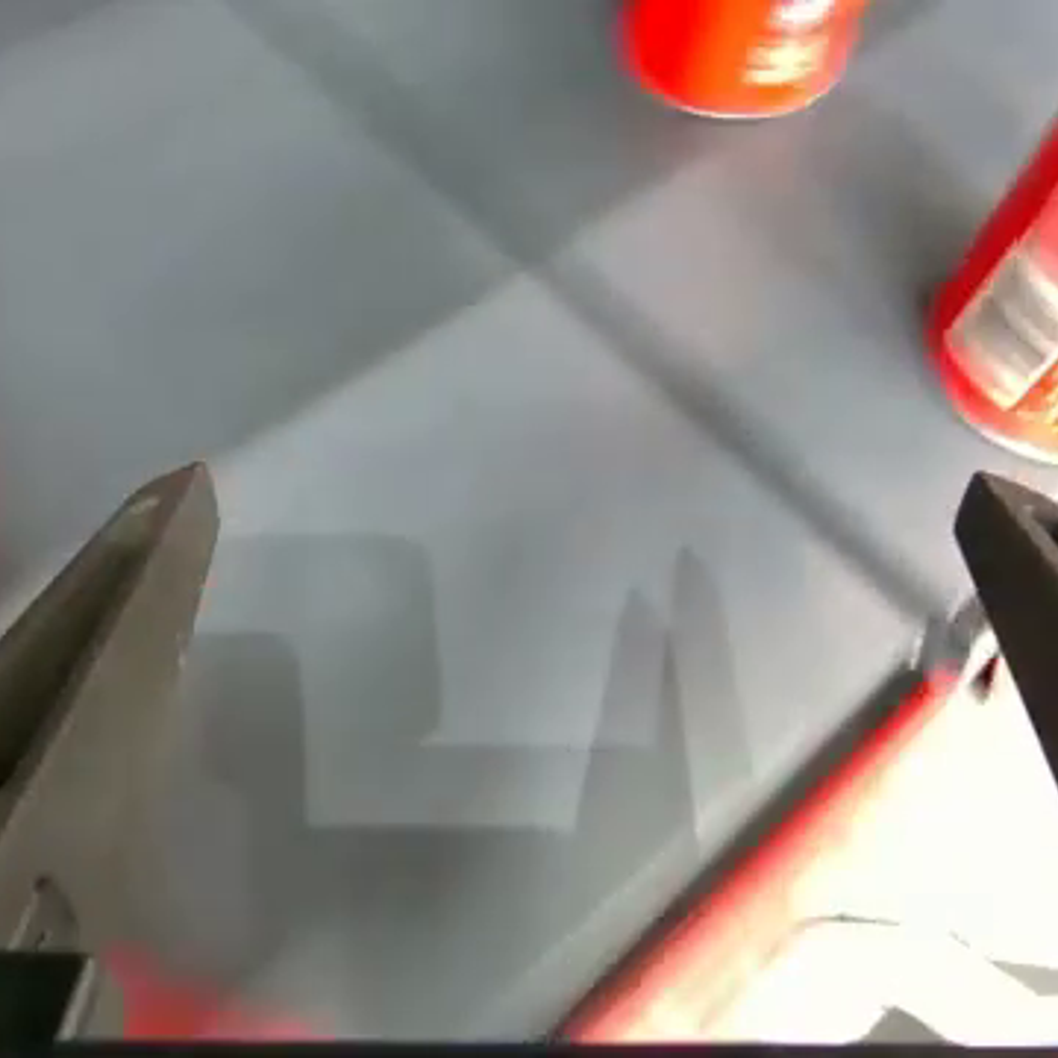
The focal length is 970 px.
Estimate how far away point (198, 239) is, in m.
0.254
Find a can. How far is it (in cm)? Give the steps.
Position in the image: (736, 57)
Endpoints: (627, 58), (844, 58)
Span in the image = 844 − 627 = 217 px
True span ≈ 6.5 cm
Distance from the camera = focal length × true span ÷ span in the image = 970 × 6.5 ÷ 217 = 29.1 cm
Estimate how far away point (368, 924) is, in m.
0.182
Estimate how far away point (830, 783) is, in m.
0.203
